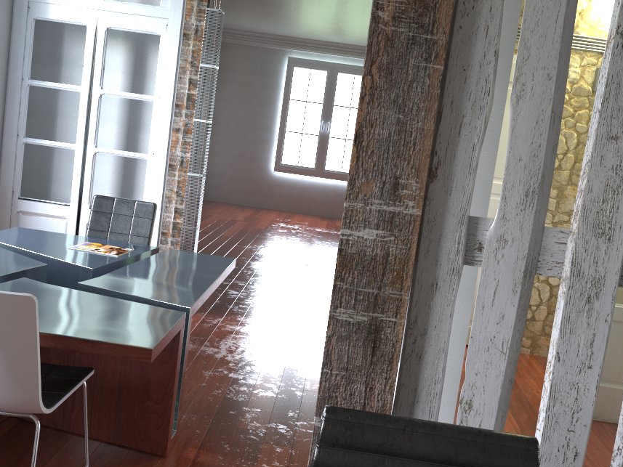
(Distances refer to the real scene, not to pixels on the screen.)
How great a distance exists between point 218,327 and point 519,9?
359 centimetres

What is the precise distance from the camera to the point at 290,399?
3.74 meters

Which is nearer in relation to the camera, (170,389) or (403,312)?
(403,312)

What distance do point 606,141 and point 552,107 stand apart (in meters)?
0.15

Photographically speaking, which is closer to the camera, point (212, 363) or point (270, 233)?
point (212, 363)

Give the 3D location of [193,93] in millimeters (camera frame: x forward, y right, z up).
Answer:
(4648, -858, 1022)

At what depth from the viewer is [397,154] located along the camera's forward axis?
1450 mm

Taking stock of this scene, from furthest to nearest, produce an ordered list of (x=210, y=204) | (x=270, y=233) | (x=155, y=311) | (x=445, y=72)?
(x=210, y=204)
(x=270, y=233)
(x=155, y=311)
(x=445, y=72)

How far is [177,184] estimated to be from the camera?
15.6 feet

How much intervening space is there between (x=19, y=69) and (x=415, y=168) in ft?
13.7

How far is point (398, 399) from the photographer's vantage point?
158cm

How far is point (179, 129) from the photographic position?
15.4 ft

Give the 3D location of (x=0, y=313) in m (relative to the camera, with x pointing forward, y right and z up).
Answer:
(2.05, -0.98, -0.25)

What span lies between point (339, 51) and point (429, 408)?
9.89 m

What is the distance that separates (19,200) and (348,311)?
4.08 meters

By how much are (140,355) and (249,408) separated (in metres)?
1.26

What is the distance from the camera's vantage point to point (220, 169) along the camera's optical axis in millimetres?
11347

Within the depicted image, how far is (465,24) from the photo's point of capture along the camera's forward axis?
143cm

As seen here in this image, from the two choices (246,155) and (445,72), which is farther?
(246,155)

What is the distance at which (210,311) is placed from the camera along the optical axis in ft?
16.9

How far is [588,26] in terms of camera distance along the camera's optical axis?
4718 millimetres

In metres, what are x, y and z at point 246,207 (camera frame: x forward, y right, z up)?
(11.25, -1.13, 0.46)

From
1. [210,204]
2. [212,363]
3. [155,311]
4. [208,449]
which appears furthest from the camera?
[210,204]
